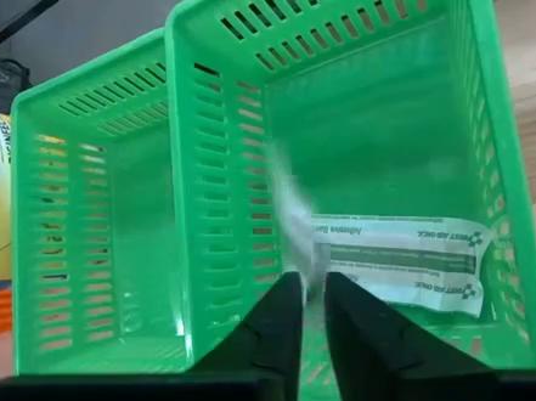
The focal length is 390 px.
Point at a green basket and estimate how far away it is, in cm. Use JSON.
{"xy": [354, 83], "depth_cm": 17.6}
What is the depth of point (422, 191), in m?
0.158
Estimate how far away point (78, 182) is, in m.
0.231
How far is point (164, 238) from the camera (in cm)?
22.8
